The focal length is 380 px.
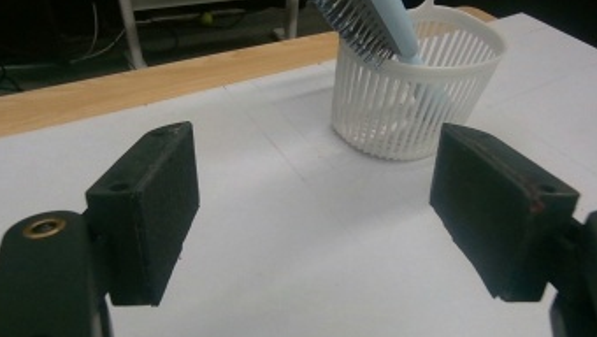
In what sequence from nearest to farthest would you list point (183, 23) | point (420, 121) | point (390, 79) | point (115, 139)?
point (390, 79), point (420, 121), point (115, 139), point (183, 23)

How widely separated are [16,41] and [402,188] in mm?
1598

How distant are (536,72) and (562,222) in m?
0.495

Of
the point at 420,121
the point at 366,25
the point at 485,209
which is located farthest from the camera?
the point at 420,121

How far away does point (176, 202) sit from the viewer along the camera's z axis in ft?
0.310

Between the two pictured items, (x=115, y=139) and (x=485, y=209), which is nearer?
(x=485, y=209)

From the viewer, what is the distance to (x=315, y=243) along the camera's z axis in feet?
0.860

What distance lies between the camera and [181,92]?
41.1cm

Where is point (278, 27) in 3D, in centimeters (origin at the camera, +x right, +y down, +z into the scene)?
(-10.9, -76.0, 205.8)

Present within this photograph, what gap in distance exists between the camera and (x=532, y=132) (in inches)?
15.21

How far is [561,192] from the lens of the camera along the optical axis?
73 mm

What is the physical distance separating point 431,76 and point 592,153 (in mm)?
226

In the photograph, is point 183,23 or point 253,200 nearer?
point 253,200

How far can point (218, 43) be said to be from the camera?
1.869 m

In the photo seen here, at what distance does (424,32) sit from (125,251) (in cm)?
35.1

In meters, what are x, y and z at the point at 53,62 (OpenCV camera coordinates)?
(-0.918, -0.398, 1.419)

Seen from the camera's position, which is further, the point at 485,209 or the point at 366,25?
the point at 366,25

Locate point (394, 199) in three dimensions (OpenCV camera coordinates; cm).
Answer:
(7.5, 2.4, 30.0)

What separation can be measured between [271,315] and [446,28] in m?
0.294

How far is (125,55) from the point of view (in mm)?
1673

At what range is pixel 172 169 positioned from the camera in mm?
92

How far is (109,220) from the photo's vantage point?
7.4 cm

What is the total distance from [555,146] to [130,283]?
41.3 centimetres
